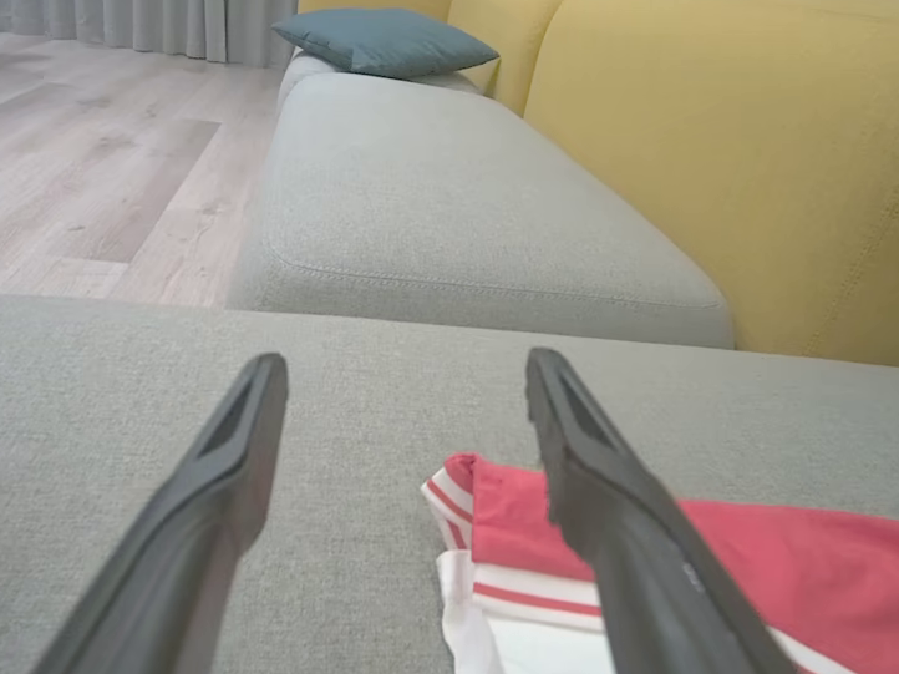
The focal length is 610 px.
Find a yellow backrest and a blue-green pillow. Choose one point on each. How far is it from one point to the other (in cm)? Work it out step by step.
Yellow backrest: pixel (875, 145), depth ≈ 58.4 cm
Blue-green pillow: pixel (377, 42), depth ≈ 157.1 cm
Gap across the image ≈ 75.6 cm
Depth gap = 157.1 - 58.4 = 98.7 cm
Distance = √(gap across the image² + depth gap²) = √(75.6² + 98.7²) = 124.3 cm
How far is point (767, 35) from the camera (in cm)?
75.7
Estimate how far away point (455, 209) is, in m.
0.708
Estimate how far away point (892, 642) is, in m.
0.215
